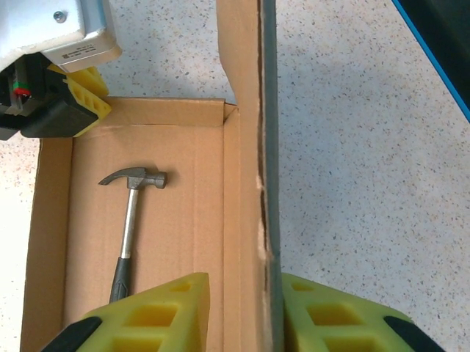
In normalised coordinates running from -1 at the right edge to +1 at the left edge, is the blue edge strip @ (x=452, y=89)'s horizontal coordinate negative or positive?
negative

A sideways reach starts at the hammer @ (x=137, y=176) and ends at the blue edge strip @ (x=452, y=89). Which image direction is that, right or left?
right

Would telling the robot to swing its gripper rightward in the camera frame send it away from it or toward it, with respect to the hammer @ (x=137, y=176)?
away from it

